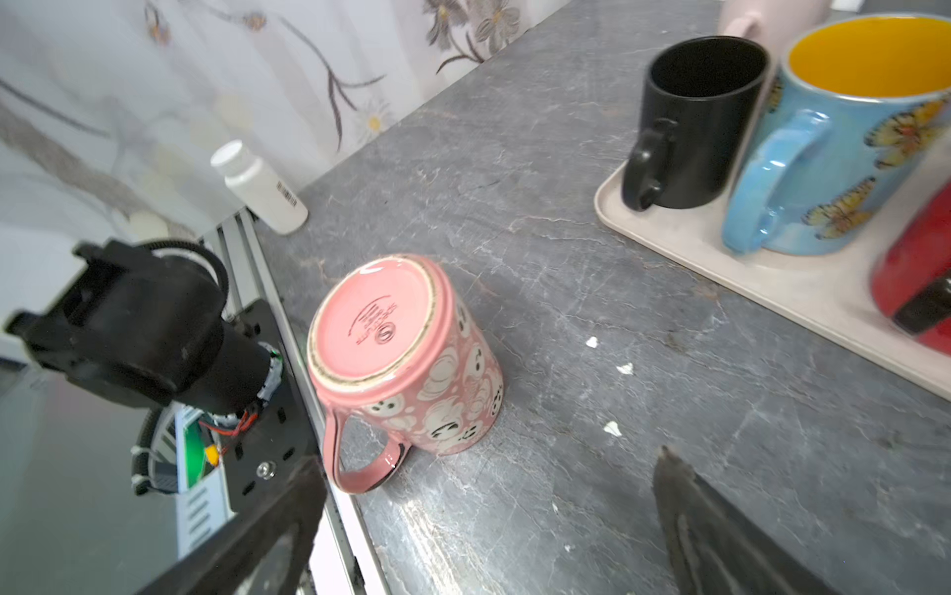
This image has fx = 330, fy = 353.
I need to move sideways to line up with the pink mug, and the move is 37 millimetres left.
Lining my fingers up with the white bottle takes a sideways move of 275 millimetres left.
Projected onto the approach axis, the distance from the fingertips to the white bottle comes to 352 millimetres.
